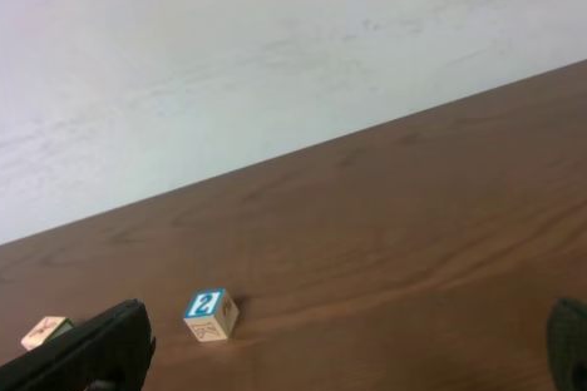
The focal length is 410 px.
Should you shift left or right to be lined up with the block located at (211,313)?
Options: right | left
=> left
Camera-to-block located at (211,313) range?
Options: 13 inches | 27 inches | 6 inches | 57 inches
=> 13 inches
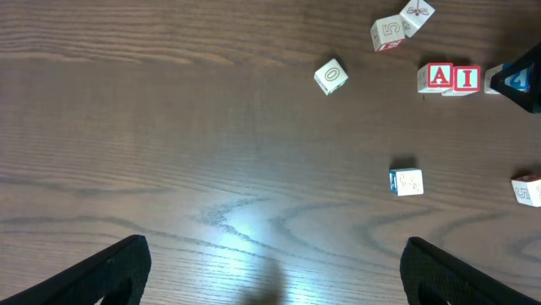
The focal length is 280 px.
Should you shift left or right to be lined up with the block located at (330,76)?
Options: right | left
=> right
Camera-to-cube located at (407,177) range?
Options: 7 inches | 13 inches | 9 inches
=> 13 inches
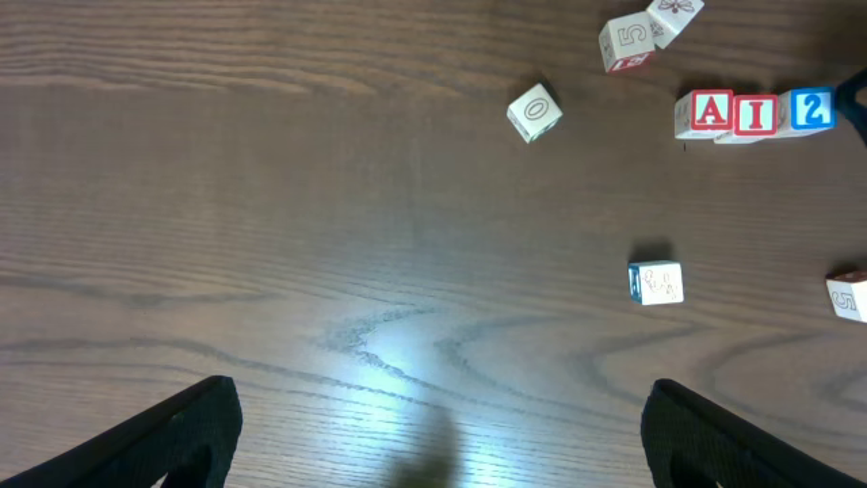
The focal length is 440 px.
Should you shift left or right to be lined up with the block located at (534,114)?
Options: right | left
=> right
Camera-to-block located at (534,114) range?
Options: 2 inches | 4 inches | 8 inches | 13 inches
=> 13 inches
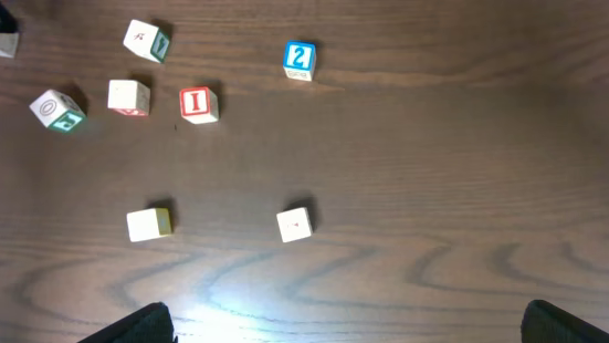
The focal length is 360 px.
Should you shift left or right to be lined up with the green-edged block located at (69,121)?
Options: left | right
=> left
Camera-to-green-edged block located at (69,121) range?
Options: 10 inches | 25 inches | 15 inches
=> 15 inches
